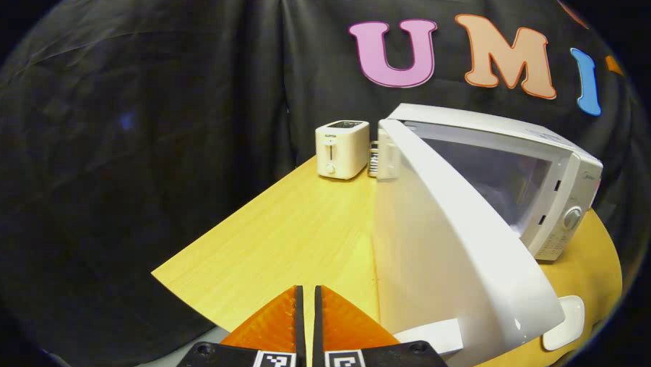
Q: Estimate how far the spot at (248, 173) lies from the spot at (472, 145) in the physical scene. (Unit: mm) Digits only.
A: 753
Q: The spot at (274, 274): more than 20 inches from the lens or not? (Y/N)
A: N
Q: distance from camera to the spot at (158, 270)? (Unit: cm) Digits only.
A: 31.9
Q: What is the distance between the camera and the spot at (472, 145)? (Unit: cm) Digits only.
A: 29.9
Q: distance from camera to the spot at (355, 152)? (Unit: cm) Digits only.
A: 63.5
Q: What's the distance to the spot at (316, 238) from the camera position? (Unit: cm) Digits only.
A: 43.8
